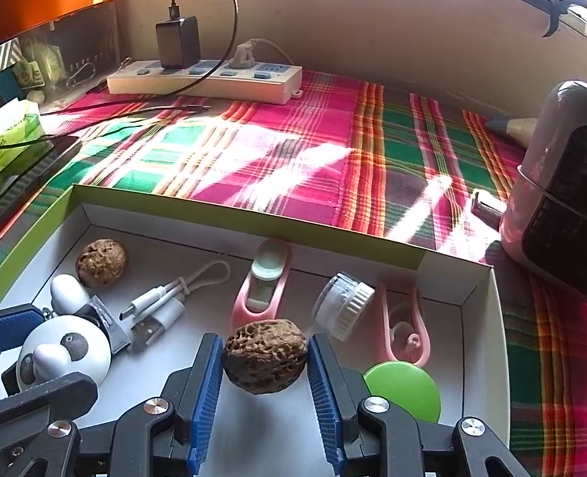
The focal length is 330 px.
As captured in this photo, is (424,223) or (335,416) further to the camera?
(424,223)

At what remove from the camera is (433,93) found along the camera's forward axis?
0.416 meters

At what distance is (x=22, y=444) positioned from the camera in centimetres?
5.4

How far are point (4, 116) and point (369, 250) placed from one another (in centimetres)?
37.7

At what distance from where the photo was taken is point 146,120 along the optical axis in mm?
300

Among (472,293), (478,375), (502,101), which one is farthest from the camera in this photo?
(502,101)

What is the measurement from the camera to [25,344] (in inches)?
3.72

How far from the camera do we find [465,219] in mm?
217

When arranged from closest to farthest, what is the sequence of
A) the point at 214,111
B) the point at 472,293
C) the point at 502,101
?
1. the point at 472,293
2. the point at 214,111
3. the point at 502,101

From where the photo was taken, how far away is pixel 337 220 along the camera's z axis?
205mm

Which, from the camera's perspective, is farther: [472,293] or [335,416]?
[472,293]

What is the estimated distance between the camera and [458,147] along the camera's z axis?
30.2 cm

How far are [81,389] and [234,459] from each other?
6.5cm

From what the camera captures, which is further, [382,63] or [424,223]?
[382,63]

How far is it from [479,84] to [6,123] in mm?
598

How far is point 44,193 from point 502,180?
417 mm

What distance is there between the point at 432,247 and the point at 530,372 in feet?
0.329

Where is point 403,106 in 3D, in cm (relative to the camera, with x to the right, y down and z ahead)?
(13.7, -16.1, 36.1)

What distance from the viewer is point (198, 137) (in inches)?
10.64

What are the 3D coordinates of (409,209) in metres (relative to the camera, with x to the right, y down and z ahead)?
(0.082, -0.021, 0.220)

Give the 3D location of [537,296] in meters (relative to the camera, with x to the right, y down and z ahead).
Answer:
(0.167, 0.035, 0.173)

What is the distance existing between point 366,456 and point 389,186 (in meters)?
0.203

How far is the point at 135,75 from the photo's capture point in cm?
34.8
